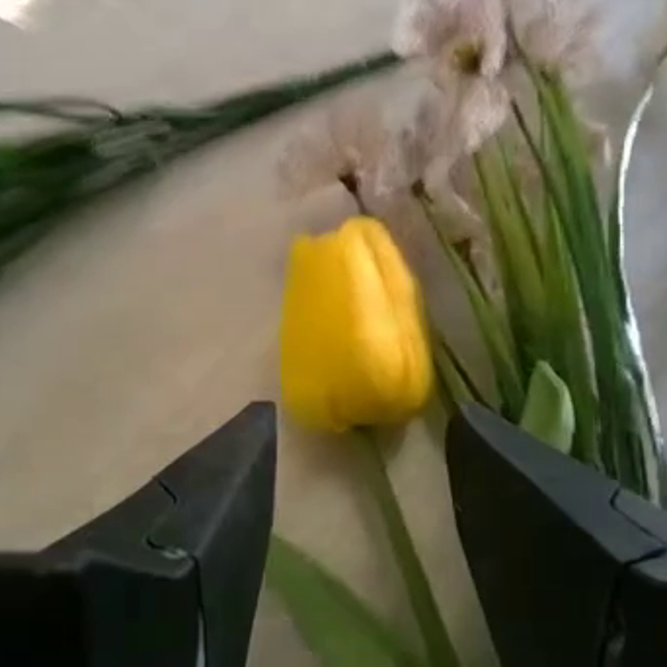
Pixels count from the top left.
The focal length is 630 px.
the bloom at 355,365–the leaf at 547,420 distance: 37 millimeters.
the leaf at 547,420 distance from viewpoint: 118 millimeters.
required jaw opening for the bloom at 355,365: 29 millimeters.
